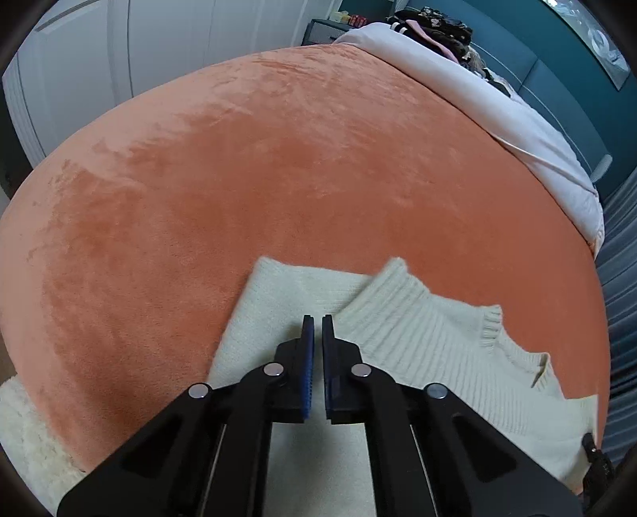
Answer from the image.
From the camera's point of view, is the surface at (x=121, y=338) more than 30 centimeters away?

No.

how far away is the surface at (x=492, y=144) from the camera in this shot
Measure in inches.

22.2 inches.

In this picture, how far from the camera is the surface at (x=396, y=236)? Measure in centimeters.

21.5 centimeters.

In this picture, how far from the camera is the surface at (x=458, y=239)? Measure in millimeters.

249 millimeters.

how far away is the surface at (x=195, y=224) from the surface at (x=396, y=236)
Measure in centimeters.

16.8 centimeters.

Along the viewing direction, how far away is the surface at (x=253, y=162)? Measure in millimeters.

202 millimeters.

